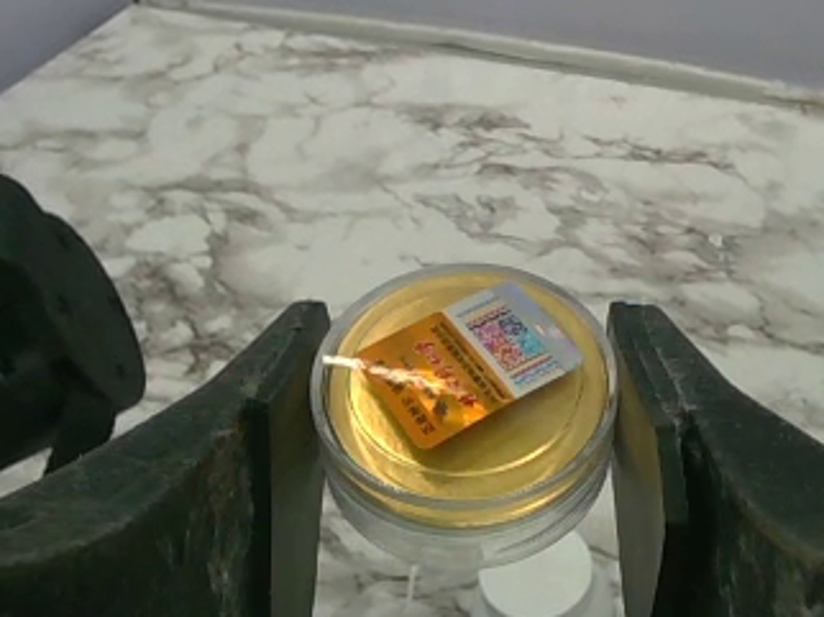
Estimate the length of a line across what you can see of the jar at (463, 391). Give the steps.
True span ~ 4.1 cm
Edge pixels: (439, 267), (498, 563)
Span in pixels = sqrt((498 - 439)**2 + (563 - 267)**2) = 302 px
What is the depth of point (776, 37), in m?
0.700
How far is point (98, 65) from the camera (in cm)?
83.2
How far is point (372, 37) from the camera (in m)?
0.826
